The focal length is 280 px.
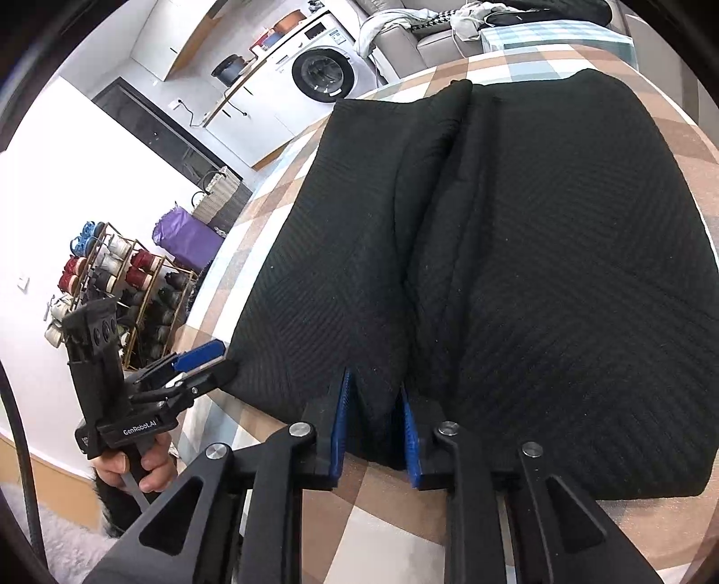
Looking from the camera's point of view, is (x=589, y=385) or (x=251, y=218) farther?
(x=251, y=218)

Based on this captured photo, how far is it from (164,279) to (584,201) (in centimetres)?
201.9

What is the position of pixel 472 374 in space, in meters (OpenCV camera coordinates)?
(0.042, 0.027, 0.108)

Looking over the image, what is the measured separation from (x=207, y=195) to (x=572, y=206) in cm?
170.8

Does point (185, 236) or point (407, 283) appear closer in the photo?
point (407, 283)

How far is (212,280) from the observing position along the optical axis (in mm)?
372

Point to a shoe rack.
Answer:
[117,279]

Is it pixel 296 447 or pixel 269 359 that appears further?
pixel 269 359

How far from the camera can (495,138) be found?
0.504 ft

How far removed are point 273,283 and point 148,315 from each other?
1.823 meters

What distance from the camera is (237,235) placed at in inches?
15.67

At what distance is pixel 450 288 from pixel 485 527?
10.0 centimetres

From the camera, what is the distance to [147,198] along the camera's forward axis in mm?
1528

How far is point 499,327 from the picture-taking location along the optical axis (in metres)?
0.107

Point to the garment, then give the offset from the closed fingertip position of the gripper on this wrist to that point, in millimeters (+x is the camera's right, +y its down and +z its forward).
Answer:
(516, 269), offset (66, -55, -16)

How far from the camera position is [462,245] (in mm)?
128

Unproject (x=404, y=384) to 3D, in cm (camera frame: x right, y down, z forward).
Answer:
(1.4, 3.0, 10.7)

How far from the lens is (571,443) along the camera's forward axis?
0.073 m

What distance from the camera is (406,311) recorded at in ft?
0.431
